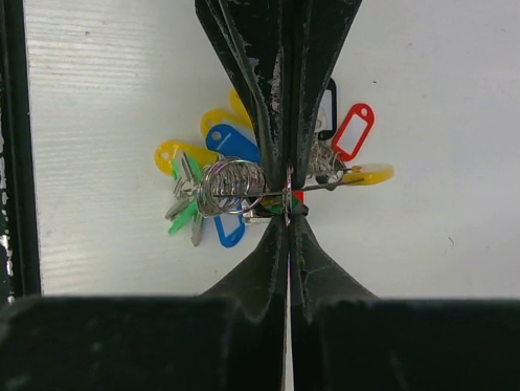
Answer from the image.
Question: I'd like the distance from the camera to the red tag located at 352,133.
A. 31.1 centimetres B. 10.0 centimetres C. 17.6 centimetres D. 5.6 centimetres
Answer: A

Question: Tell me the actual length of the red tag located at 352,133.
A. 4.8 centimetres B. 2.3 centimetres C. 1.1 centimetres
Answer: A

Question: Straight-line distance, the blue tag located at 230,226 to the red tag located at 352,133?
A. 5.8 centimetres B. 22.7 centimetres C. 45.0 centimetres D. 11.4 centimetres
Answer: D

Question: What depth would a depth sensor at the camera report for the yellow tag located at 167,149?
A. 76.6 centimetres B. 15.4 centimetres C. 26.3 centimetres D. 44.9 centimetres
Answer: C

